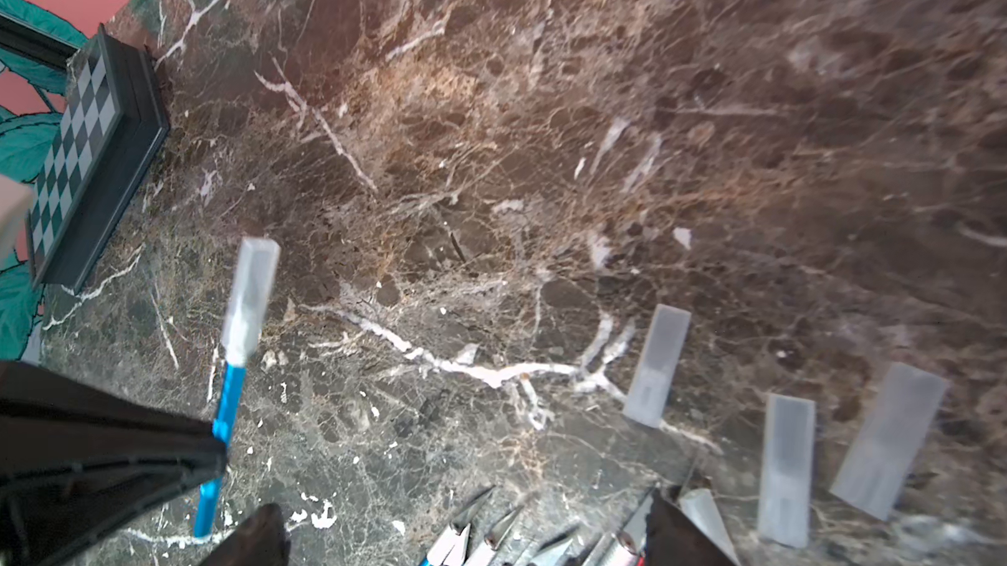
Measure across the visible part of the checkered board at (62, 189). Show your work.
Physical size ≈ 23.1 cm
Edge pixels: (36, 265), (108, 58)
Size in the image = √((108 − 36)² + (265 − 58)²) = 219 px
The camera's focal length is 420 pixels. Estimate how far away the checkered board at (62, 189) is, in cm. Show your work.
Depth = focal length × physical size ÷ size in the image = 420 × 23.1 ÷ 219 = 44.3 cm
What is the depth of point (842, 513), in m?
0.126
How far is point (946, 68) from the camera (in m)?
0.123
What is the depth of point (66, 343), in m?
0.492
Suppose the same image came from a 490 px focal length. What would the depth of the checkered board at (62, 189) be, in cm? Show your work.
Depth = focal length × physical size ÷ size in the image = 490 × 23.1 ÷ 219 = 51.7 cm
